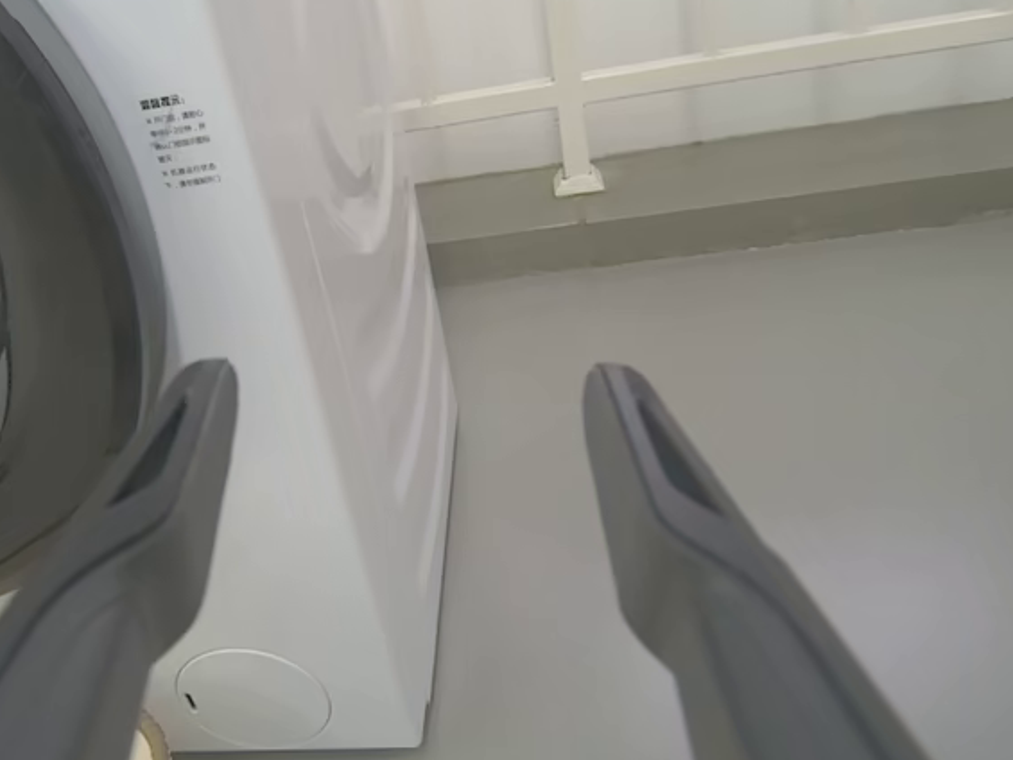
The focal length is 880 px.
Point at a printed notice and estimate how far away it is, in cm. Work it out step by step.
Pixel: (181, 135)
Endpoints: (169, 94), (191, 187)
Apparent size = √((191 − 169)² + (187 − 94)²) = 96 px
Real size ≈ 4.5 cm
Distance = focal length × real size / apparent size = 880 × 4.5 / 96 = 41.2 cm
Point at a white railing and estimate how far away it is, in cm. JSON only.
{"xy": [533, 95], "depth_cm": 131.9}
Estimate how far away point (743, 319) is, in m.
1.093
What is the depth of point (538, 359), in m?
1.108
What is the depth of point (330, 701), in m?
0.614
